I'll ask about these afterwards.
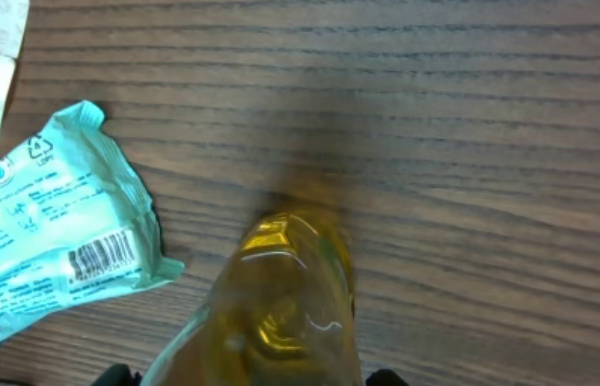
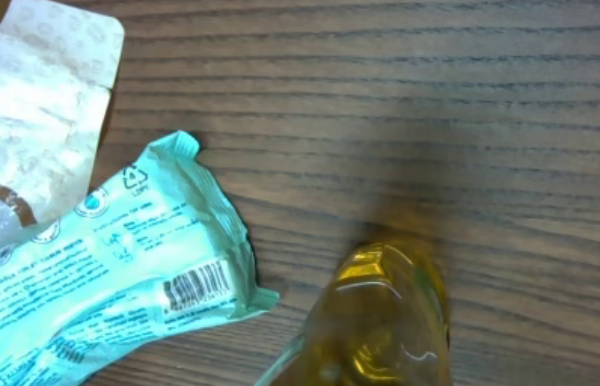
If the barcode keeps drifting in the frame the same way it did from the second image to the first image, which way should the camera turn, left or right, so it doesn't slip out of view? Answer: left
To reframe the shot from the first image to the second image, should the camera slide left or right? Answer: left
